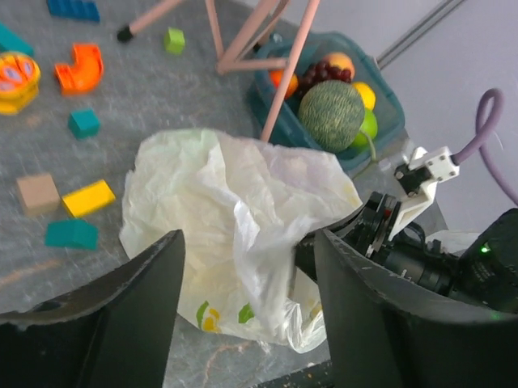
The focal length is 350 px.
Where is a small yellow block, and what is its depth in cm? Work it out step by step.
Location: (95, 196)
Endpoints: (66, 209), (110, 190)
Size in the image = sqrt((110 - 66)^2 + (209 - 190)^2) = 48 px
Physical size: about 5.0 cm
Distance from the camera = focal length * physical size / size in the image = 350 * 5.0 / 48 = 36.5 cm
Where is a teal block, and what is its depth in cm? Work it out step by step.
Location: (70, 234)
Endpoints: (70, 247), (72, 219)
Size in the image = sqrt((72 - 70)^2 + (247 - 219)^2) = 28 px
Physical size: about 2.9 cm
Distance from the camera = focal length * physical size / size in the image = 350 * 2.9 / 28 = 36.2 cm
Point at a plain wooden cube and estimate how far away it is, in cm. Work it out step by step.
Location: (40, 197)
Endpoints: (33, 175), (43, 213)
Size in the image = sqrt((43 - 33)^2 + (213 - 175)^2) = 39 px
Physical size: about 3.9 cm
Distance from the camera = focal length * physical size / size in the image = 350 * 3.9 / 39 = 35.0 cm
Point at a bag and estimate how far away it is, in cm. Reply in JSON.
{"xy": [216, 182], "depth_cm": 34.8}
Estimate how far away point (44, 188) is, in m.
0.347
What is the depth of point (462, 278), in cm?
27.5
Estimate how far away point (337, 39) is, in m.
0.739
